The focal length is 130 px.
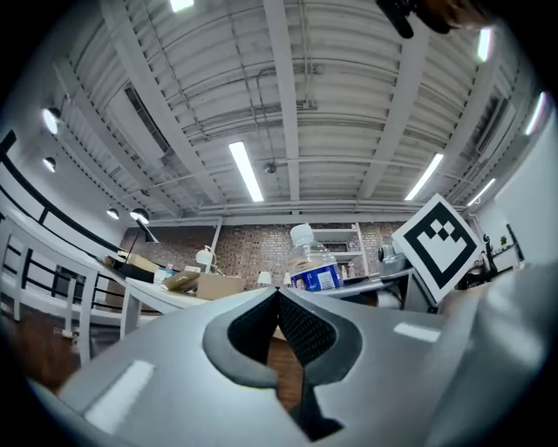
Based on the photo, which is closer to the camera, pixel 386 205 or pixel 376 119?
pixel 376 119

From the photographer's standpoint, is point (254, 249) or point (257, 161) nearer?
point (257, 161)

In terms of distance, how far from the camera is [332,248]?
108.86 inches

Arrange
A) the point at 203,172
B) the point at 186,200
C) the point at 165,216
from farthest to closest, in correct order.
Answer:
the point at 165,216
the point at 186,200
the point at 203,172

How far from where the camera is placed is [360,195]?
2.780 meters

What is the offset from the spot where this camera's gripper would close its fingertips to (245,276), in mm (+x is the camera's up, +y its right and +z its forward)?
(-1103, -733, 2606)

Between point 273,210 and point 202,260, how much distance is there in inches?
91.71

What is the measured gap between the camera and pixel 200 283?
0.609m

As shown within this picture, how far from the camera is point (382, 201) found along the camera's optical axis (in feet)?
8.362

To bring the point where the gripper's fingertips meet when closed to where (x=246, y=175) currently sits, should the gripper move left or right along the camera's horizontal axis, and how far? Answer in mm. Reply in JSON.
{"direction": "left", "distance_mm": 510}

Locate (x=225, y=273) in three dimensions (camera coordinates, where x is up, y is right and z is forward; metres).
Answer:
(-1.150, -1.218, 2.784)

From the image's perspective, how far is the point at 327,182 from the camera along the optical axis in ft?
9.102

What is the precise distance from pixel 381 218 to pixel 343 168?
1.743 meters

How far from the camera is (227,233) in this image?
10.837 ft

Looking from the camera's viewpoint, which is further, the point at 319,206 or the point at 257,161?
the point at 319,206

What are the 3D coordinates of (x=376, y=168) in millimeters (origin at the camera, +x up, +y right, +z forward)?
(1044, 1833, 2028)

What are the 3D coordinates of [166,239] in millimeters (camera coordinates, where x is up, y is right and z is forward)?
(-524, -3653, 3491)

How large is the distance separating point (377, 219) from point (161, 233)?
6.631 meters

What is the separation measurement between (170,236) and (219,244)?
201.7 centimetres

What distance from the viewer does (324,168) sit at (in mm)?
2440

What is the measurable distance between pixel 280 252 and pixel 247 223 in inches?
45.75

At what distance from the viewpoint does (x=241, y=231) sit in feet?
10.746

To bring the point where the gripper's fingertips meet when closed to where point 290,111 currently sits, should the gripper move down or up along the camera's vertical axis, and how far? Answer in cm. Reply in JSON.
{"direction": "up", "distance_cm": 142.4}

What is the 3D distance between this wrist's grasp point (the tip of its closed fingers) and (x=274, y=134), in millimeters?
2363

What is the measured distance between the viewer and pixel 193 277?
0.604 metres

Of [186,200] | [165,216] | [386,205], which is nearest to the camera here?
[386,205]

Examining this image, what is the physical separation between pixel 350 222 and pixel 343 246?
681 mm
